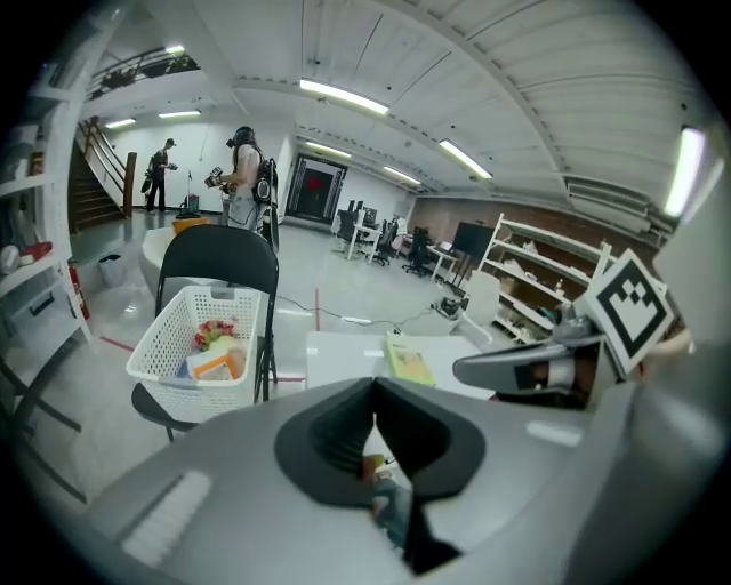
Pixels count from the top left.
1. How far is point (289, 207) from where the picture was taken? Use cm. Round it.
524 cm.
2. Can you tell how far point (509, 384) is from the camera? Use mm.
102 mm.
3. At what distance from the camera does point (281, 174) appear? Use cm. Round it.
356 cm.
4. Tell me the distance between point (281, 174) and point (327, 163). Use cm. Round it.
197 cm.
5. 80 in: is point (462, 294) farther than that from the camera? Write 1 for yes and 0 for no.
1
